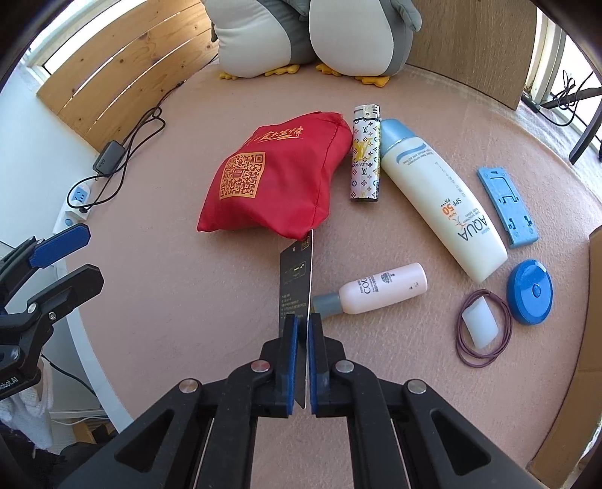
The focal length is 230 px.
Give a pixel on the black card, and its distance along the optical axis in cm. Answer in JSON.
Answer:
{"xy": [295, 278], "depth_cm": 13.9}

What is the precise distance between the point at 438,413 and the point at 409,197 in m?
0.137

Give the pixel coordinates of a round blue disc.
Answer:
(530,291)

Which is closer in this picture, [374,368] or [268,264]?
[374,368]

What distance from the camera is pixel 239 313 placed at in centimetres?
16.5

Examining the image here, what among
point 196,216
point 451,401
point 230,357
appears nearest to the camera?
point 451,401

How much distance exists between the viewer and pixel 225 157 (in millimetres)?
221

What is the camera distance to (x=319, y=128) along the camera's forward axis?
0.482 ft

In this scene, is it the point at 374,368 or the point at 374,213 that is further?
the point at 374,213

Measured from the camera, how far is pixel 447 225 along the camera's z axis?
0.420ft

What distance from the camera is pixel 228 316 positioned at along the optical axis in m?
0.166

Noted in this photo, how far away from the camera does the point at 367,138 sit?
0.151m

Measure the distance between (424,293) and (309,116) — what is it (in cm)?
15.5

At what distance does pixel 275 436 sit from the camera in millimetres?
130

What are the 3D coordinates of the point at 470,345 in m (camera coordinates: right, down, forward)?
(0.113, 0.057, 0.119)

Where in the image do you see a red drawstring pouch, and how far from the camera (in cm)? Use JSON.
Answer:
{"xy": [278, 180], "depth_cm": 14.3}

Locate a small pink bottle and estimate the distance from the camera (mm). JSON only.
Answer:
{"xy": [380, 289], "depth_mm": 129}

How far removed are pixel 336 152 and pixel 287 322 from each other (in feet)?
0.387

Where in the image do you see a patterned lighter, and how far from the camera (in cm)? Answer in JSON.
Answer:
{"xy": [364, 158], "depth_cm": 15.5}

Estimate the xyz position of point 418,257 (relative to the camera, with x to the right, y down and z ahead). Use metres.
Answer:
(0.081, -0.002, 0.147)

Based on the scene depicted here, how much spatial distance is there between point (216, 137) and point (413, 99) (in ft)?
0.774

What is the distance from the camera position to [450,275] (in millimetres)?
137

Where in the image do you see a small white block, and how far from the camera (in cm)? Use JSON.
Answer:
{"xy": [478, 325], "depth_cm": 11.3}
